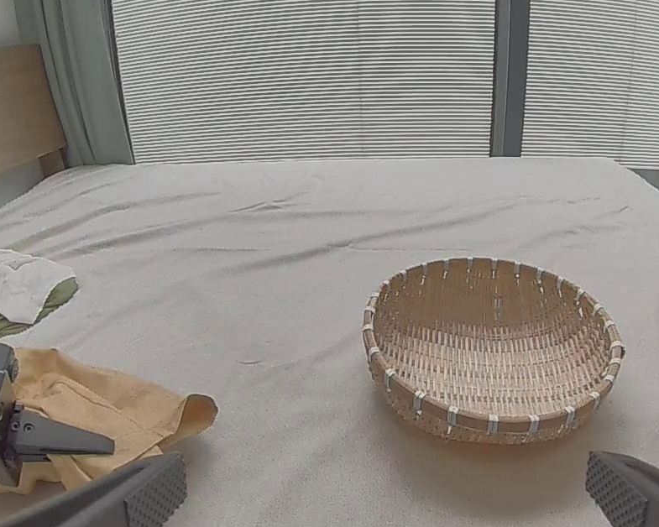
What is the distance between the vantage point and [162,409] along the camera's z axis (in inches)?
16.59

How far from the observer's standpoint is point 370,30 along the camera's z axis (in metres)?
1.322

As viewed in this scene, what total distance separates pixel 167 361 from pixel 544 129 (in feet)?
4.301

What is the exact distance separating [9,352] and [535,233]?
2.651 ft

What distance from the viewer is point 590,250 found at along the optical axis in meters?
0.701

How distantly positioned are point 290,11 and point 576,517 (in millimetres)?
1505

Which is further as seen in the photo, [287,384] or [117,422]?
[287,384]

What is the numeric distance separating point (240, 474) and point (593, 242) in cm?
70.8

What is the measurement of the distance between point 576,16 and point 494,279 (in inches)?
44.27

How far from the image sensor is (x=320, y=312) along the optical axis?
0.607 metres

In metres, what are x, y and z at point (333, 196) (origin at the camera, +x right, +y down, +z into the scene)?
(0.008, -0.158, 1.033)

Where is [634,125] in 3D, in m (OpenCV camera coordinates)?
(1.032, -0.469, 1.223)

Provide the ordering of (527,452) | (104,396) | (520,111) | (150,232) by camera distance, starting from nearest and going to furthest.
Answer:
1. (527,452)
2. (104,396)
3. (150,232)
4. (520,111)

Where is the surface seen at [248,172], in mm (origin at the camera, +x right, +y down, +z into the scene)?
(-246, -268, 1282)

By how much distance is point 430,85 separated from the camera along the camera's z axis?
1377 millimetres

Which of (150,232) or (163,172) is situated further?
(163,172)

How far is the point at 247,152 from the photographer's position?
1.539 meters

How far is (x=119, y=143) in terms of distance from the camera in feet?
4.909

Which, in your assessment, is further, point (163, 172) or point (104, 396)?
point (163, 172)

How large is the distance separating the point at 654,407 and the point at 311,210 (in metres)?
0.754

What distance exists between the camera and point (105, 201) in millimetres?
1129

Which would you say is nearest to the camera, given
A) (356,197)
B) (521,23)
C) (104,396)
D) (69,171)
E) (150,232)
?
(104,396)

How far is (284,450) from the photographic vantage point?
40.5cm
